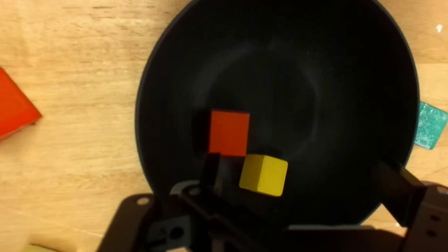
Give your best guess for how wide the yellow block at column 264, row 176 is. Round it. Say it as you would aloud. three centimetres
Tell me the width of the red block at column 230, row 133 in the real world. Round it. Say it as you would aloud. three centimetres
What's the camera's distance to the black bowl? Round it. Say it as you would aloud. twenty-two centimetres
